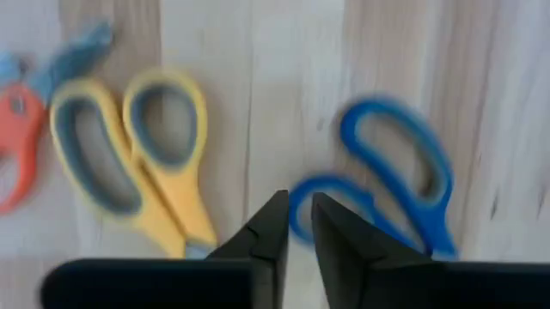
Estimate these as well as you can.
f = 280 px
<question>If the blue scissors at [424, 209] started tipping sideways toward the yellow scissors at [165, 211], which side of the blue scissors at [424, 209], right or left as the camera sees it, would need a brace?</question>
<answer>left</answer>
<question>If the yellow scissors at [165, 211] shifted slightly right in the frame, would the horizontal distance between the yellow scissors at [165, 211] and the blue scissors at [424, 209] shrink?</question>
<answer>yes</answer>
